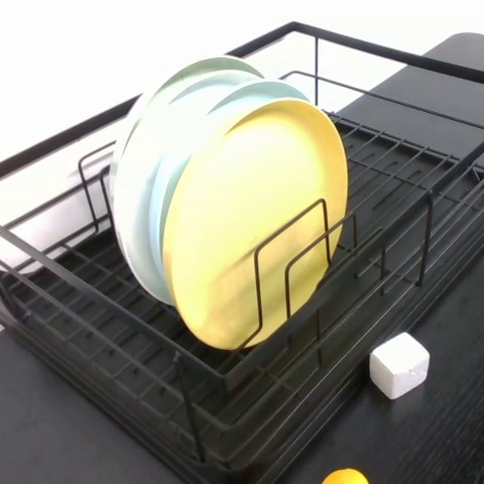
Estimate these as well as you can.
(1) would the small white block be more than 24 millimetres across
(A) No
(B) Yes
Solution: B
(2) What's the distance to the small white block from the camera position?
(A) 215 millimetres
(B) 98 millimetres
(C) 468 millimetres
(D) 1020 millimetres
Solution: C
